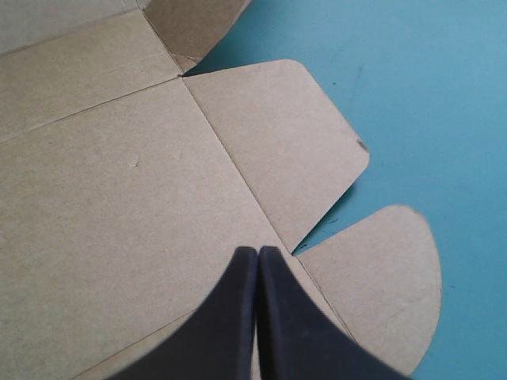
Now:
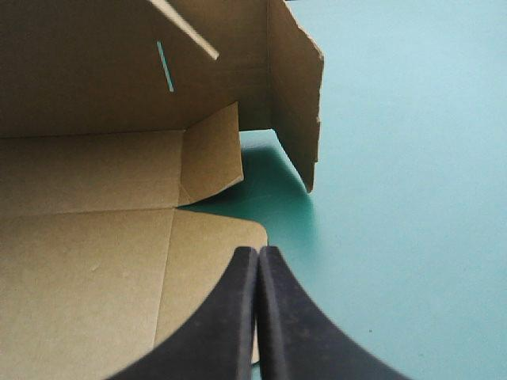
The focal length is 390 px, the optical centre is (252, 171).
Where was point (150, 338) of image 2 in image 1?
[154, 195]
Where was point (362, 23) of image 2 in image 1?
out of view
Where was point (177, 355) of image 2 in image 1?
on the gripper
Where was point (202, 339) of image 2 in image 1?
on the gripper
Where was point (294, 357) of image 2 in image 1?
on the gripper
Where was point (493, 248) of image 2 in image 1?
out of view
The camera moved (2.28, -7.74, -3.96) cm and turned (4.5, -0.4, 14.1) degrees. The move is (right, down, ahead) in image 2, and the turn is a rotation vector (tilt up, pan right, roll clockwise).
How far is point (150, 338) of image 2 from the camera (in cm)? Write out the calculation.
Same point in image 1: (154, 195)
Lens distortion: small
Without the rotation = (154, 195) rotated by (-4.5, 0.4, -14.1) degrees = (169, 249)
Parallax in y = 249 − 338 = -89 px
Pixels from centre = 249 − 171 = 78 px
Depth = (focal length × move down − pixels from centre × move ahead) / parallax = (390 × (-7.74) − 78 × (-3.96)) / (-89) = (-3018.6 − (-308.88)) / (-89) = -2709.72 / (-89) = 30.4 cm
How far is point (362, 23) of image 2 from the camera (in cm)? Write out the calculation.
Same point in image 1: out of view, so can't triangulate
Depth ≈ 59.7 cm
